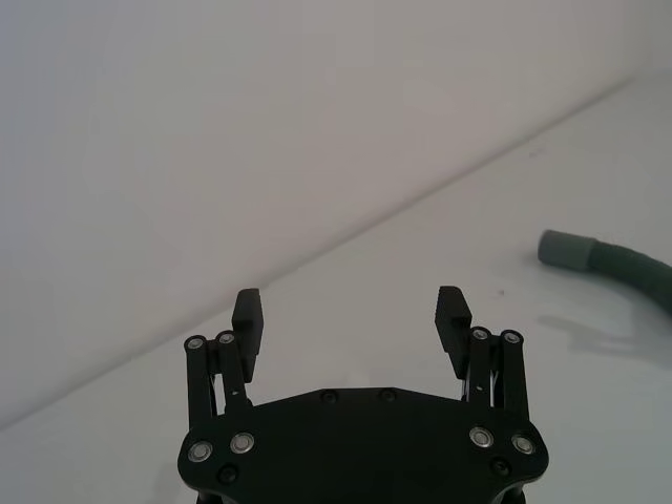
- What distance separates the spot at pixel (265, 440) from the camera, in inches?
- Depth: 3.8 in.
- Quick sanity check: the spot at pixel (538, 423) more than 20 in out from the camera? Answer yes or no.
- no
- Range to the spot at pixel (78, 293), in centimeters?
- 30.1 cm from the camera.
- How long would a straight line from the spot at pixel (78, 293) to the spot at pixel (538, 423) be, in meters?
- ~0.324 m
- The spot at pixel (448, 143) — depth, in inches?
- Depth: 20.3 in.
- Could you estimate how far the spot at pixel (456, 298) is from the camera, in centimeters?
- 15.9 cm.
